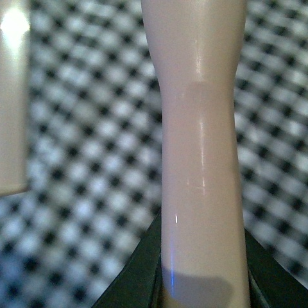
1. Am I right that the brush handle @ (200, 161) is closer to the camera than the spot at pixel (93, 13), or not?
Yes
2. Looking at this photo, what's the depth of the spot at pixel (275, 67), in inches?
7.4 in
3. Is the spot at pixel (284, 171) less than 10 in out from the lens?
Yes
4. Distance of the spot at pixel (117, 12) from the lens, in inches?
8.0 in
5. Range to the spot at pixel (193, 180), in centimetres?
7.2 cm
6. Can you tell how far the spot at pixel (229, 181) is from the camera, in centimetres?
7.3 cm
